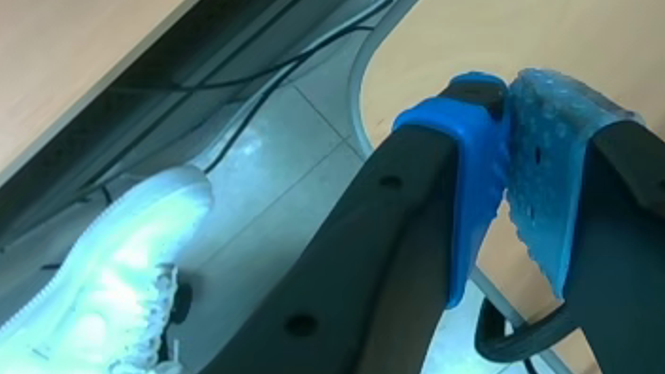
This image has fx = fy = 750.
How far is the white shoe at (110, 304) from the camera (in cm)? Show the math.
Physical span ≈ 15.1 cm
Endpoints: (64, 263), (180, 366)
Span in the image = √((180 - 64)² + (366 - 263)²) = 155 px
Depth = focal length × physical span / span in the image = 750 × 15.1 / 155 = 73.1 cm
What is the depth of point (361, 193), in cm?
8.9
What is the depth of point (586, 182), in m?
0.104
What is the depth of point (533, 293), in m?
0.416
